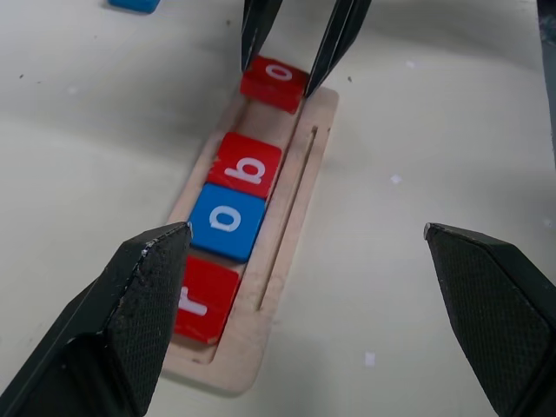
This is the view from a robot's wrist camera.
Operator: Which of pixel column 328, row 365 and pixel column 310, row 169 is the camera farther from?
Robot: Pixel column 310, row 169
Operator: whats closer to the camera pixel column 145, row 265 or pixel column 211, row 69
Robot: Pixel column 145, row 265
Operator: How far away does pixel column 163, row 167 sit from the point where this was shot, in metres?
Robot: 0.177 m
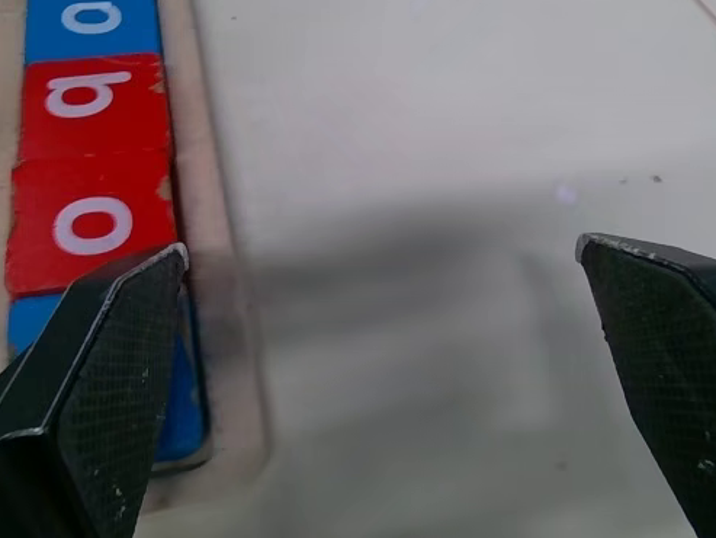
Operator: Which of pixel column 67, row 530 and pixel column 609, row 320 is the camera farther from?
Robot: Pixel column 609, row 320
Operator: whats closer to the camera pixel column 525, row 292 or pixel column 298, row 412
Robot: Pixel column 298, row 412
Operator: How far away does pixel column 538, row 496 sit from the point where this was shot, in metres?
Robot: 0.108 m
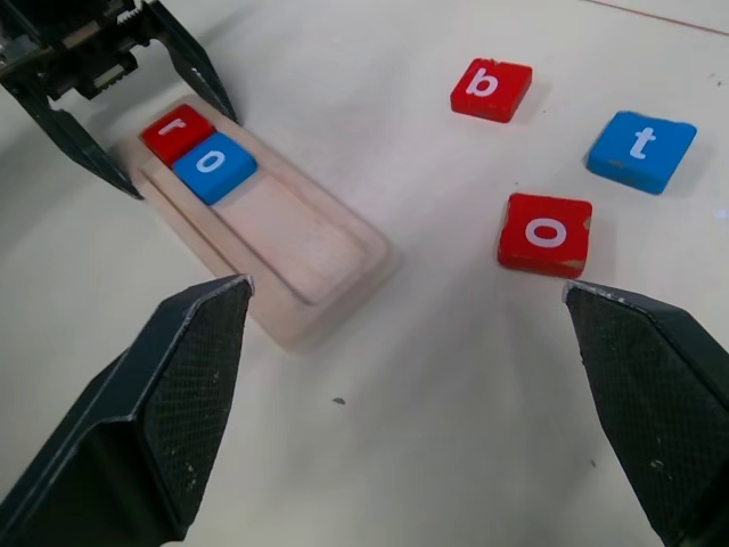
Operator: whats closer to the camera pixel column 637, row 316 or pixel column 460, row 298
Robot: Pixel column 637, row 316
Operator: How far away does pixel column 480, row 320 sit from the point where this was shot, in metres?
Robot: 0.158 m
